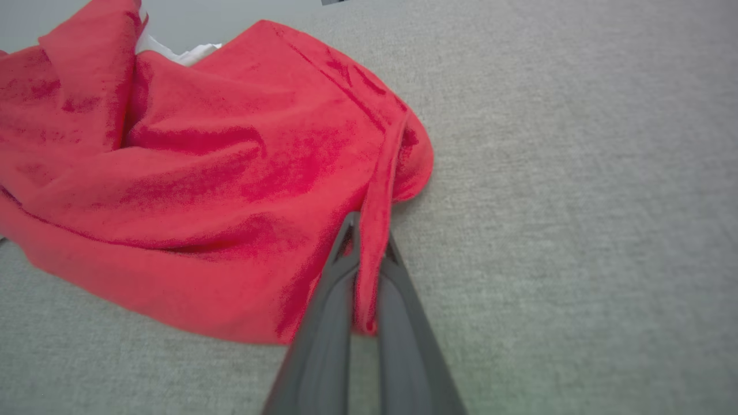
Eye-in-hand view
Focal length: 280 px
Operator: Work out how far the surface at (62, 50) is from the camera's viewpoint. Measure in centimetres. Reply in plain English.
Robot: The surface at (62, 50) has a depth from the camera of 16.2cm.
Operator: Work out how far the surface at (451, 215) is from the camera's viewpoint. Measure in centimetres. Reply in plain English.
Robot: The surface at (451, 215) has a depth from the camera of 10.7cm.
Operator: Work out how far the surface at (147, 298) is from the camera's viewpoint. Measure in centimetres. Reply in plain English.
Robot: The surface at (147, 298) has a depth from the camera of 10.5cm.
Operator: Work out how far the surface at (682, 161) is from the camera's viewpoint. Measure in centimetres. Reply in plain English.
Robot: The surface at (682, 161) has a depth from the camera of 10.3cm.
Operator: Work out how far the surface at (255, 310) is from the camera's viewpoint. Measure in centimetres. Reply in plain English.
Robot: The surface at (255, 310) has a depth from the camera of 9.4cm.
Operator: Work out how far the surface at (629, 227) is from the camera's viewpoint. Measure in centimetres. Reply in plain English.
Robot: The surface at (629, 227) has a depth from the camera of 9.4cm.
